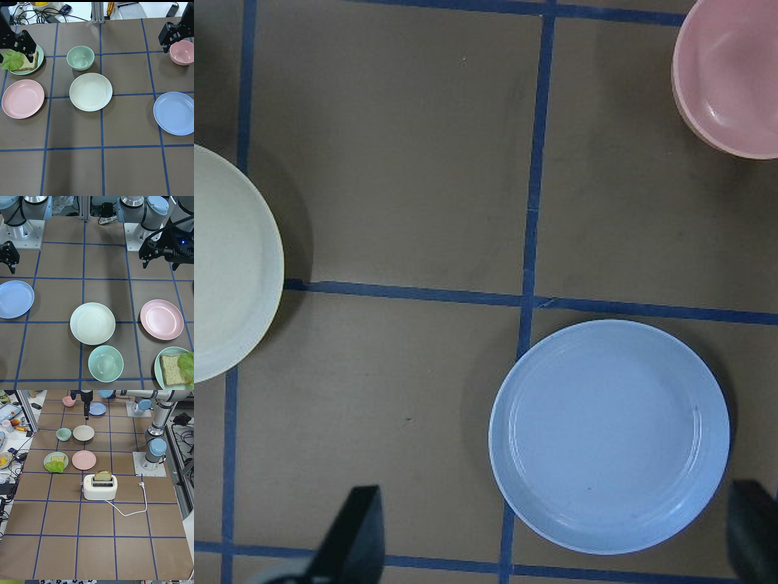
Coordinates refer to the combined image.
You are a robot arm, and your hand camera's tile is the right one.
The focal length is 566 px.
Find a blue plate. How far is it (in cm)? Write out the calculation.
Pixel: (608, 436)
Opposite edges: (489, 438), (731, 438)
Span in pixels = 731 - 489 = 242 px
Physical span: about 20.4 cm
Depth = focal length * physical span / span in pixels = 566 * 20.4 / 242 = 47.7 cm
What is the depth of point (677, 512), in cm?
49.0
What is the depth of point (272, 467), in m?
0.499
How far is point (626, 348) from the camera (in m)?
0.484
